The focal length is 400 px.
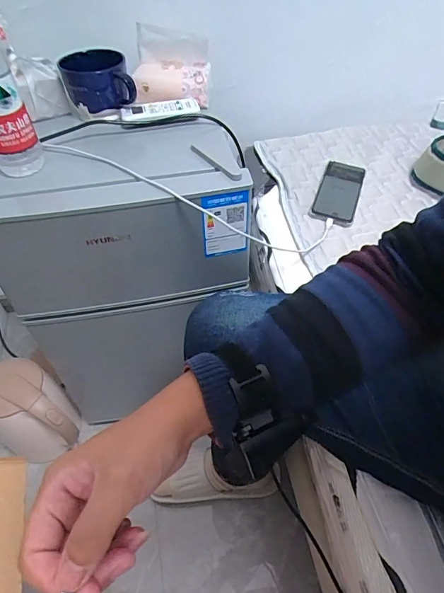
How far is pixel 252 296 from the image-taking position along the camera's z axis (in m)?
0.468

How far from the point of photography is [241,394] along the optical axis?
0.319m

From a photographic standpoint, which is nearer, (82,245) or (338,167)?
(82,245)

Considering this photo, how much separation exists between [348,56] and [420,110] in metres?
0.231

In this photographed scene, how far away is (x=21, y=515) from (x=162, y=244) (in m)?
0.375

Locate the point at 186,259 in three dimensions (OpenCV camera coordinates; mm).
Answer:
(-55, -57, 613)

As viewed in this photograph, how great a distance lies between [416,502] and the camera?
0.438 m

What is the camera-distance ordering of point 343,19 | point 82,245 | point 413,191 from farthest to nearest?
point 343,19 > point 413,191 > point 82,245

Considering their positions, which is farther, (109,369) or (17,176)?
(109,369)

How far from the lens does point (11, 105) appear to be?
1.664ft

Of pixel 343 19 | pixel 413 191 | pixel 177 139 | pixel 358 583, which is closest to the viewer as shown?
pixel 358 583

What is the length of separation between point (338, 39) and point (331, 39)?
0.053ft

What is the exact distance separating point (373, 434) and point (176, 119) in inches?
21.47

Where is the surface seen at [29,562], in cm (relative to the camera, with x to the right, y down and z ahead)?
(-11.4, 15.7, 23.5)

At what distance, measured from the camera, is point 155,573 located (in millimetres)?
783

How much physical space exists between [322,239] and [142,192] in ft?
1.039

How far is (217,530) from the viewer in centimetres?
83.3

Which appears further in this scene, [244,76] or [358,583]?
[244,76]

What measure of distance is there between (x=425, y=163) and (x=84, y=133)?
2.104ft

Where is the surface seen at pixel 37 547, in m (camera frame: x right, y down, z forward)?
(-0.112, 0.152, 0.241)

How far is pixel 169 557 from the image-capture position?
0.799 meters

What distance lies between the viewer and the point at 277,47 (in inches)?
34.19

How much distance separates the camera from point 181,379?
0.326 m
